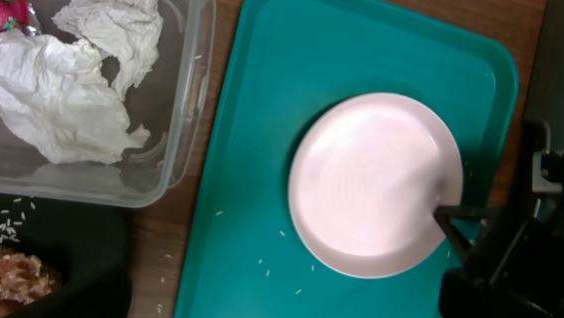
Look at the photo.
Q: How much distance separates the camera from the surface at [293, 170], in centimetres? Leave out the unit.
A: 31.6
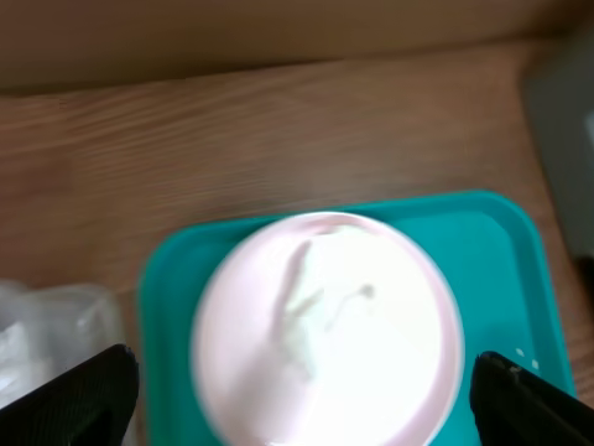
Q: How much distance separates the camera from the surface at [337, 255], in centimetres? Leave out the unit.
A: 30.1
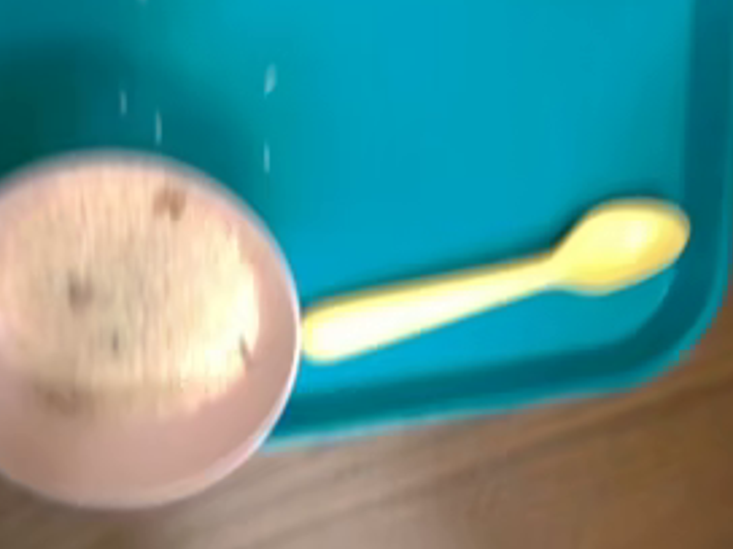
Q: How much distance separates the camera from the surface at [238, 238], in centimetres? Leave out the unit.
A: 29.2
